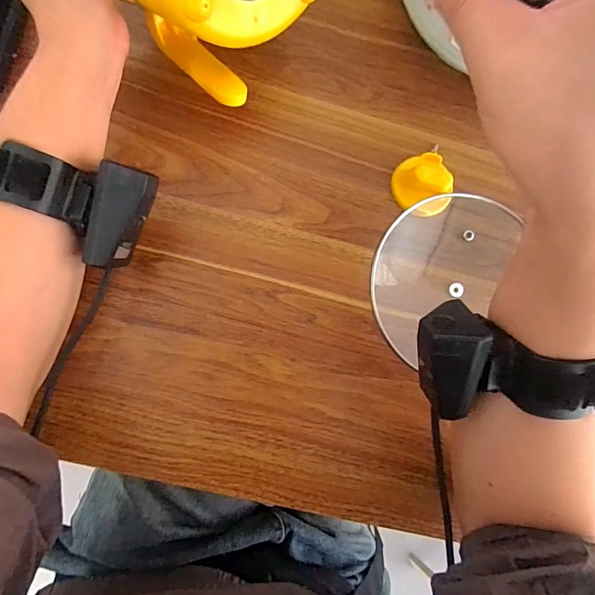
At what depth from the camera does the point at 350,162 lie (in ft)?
1.191

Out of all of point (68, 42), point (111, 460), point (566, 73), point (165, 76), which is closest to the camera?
point (566, 73)

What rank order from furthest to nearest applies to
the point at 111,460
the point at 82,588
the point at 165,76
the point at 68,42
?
the point at 82,588 > the point at 165,76 > the point at 111,460 > the point at 68,42

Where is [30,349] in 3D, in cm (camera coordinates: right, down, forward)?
(-17.4, 3.4, 26.6)

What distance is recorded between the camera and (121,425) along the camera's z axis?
320 millimetres

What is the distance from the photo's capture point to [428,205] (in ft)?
1.175

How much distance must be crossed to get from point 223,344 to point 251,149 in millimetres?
168

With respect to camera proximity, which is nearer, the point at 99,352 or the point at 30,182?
the point at 30,182

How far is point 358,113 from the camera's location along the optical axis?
14.34 inches

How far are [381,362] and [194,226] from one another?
195 mm

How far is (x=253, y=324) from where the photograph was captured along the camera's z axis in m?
0.337

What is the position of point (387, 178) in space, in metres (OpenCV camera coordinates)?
(0.080, -0.106, 0.366)

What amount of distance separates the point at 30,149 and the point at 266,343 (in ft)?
0.676

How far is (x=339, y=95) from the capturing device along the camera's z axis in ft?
1.211

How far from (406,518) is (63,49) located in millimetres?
412

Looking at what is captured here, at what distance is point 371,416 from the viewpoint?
0.344 meters

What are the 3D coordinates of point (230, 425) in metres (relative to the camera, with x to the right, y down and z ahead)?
(-0.054, 0.103, 0.329)

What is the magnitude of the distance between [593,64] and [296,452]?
302mm

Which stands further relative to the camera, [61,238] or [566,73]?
[61,238]

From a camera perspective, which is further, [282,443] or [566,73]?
[282,443]

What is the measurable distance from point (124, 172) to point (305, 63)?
0.674 ft

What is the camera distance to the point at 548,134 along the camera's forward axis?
0.508 ft

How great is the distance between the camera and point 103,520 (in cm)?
37.9
